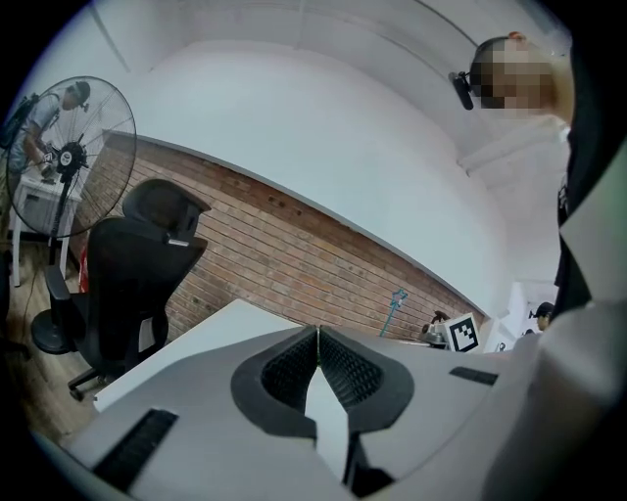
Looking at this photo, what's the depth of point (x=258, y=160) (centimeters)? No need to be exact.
72 centimeters.
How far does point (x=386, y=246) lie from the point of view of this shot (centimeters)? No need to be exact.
90 centimeters.
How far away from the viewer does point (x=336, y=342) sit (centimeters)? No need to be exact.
8 centimeters.
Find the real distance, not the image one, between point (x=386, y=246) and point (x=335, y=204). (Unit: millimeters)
431 millimeters.
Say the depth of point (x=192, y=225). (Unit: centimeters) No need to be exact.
42 centimeters.
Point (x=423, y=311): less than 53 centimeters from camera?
No.
